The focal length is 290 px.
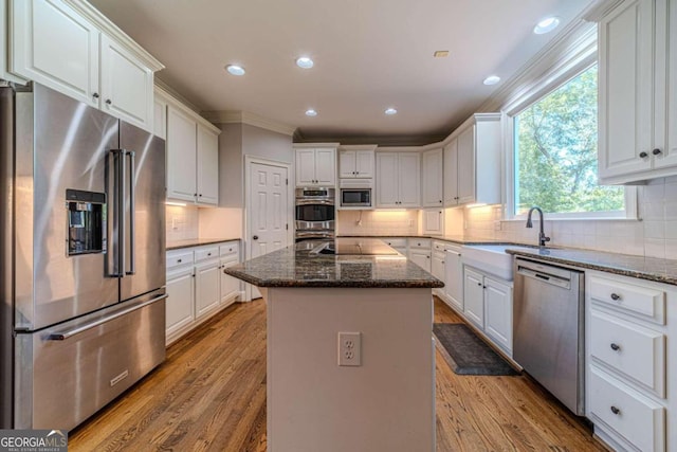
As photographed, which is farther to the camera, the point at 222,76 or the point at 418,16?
the point at 222,76

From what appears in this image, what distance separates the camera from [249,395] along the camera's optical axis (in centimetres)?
194

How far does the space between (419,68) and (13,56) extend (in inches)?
114

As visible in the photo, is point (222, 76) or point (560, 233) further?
point (222, 76)

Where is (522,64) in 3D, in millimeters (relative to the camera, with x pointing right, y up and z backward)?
(1777, 1567, -2818)

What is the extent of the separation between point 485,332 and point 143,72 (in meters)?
3.67

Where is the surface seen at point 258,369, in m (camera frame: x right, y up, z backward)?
(-0.62, -1.12, -2.27)

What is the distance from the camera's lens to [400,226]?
5332 mm

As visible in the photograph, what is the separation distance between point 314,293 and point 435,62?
2.69 metres

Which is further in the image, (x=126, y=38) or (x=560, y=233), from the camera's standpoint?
(x=560, y=233)

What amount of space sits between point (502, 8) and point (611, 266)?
6.09 ft

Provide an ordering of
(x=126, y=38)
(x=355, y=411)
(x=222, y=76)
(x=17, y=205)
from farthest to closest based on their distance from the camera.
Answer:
(x=222, y=76)
(x=126, y=38)
(x=17, y=205)
(x=355, y=411)

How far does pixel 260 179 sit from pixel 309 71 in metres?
1.84

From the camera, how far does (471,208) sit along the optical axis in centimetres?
430

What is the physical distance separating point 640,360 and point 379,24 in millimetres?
2560

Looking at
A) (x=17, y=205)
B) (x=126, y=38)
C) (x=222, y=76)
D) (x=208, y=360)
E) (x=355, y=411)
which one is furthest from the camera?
(x=222, y=76)

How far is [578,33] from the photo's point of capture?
2232 mm

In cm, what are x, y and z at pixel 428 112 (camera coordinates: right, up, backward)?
(127, 159, -409)

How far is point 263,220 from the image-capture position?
434 centimetres

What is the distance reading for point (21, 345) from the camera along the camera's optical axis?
1343 mm

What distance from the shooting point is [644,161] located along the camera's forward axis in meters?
1.55

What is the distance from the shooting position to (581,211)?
2.36m

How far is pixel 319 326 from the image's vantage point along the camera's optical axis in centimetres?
110
